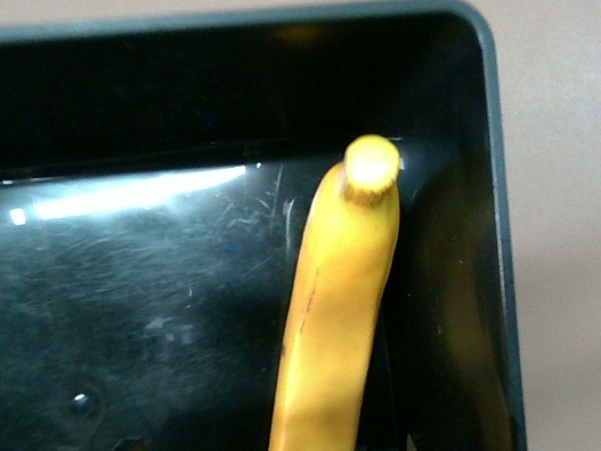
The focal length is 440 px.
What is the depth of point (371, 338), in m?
0.189
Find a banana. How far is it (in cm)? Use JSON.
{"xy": [338, 321], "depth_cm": 18.1}
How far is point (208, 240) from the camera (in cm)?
20.6
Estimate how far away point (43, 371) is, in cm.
20.2
